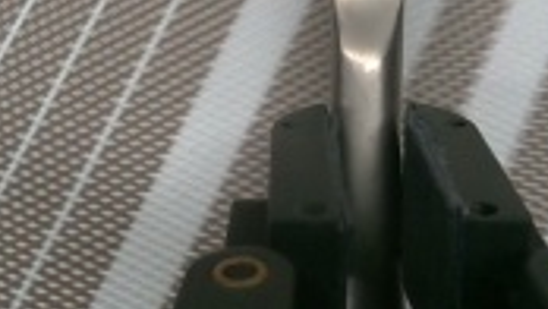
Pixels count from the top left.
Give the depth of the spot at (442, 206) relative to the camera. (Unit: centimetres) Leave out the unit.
7.6
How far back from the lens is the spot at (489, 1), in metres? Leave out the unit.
0.125
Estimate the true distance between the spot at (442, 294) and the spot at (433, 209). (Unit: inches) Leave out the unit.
0.4
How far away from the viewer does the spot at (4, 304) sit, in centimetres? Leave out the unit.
12.2
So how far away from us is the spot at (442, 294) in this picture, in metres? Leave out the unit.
0.077
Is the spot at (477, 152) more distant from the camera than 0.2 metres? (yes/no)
No.
